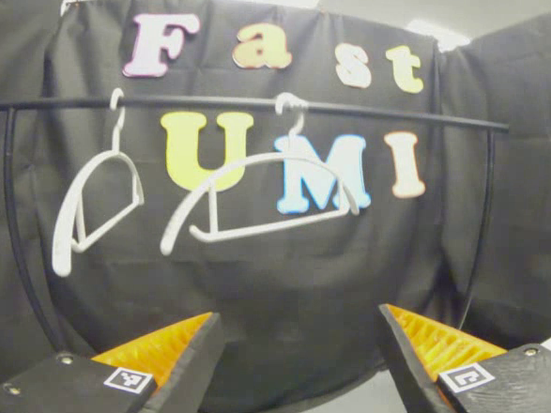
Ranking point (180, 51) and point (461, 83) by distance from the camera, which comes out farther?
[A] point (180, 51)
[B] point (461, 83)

[B] point (461, 83)

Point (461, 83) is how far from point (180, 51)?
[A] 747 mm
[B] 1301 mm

[B] 1301 mm

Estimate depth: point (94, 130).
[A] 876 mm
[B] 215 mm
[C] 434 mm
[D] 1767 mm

[A] 876 mm

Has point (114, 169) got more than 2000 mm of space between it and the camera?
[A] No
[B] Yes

[A] No

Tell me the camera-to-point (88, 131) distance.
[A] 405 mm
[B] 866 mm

[B] 866 mm

